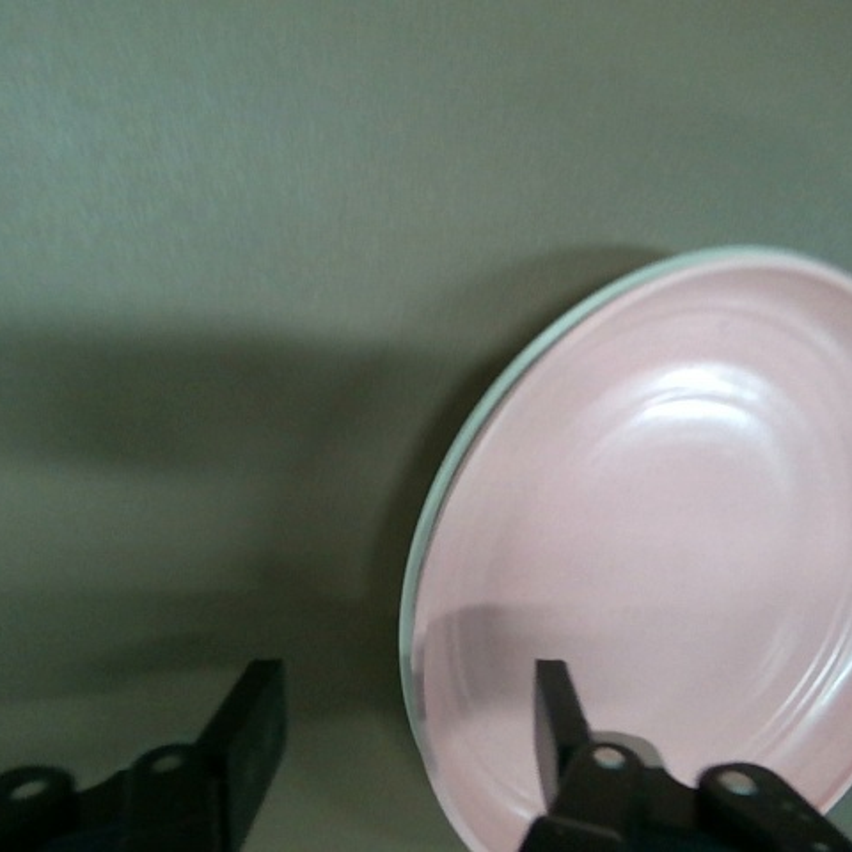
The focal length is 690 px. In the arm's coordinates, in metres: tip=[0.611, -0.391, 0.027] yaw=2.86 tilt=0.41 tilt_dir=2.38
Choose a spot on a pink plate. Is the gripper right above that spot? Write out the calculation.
Pink plate: pixel (696, 504)
Where the gripper would land: (372, 625)
Offset right in the picture ≈ 0.104 m
Offset up in the picture ≈ 0.023 m
Picture right, in the arm's axes = (cos(yaw), sin(yaw)) = (cos(2.86), sin(2.86)) = (-0.961, 0.278)
Picture up, in the arm's axes = (-sin(yaw), cos(yaw)) = (-0.278, -0.961)
Move = offset right · picture right + offset up · picture up = 0.104 · (-0.961, 0.278) + 0.023 · (-0.278, -0.961) = (-0.106, 0.007) m
Target = tip + move = (0.611, -0.391) + (-0.106, 0.007) = (0.505, -0.384) m
Length of the move = √((-0.106)² + 0.007²) = 0.106 m
Lined up (within 0.02 m)? 0.106 ≥ 0.02, so no
